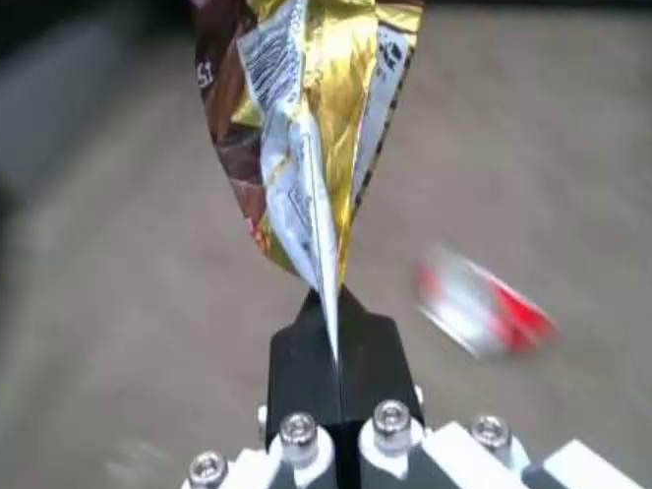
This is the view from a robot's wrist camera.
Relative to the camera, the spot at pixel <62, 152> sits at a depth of 0.900 m.
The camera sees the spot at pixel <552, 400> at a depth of 0.568 m.
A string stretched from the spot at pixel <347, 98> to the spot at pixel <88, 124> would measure 0.974 m.
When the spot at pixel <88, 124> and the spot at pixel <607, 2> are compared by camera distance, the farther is the spot at pixel <607, 2>.
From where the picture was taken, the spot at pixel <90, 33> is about 0.900 m away.
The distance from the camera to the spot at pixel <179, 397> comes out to 0.566 m.
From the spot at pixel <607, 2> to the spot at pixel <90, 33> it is 1.227 m.
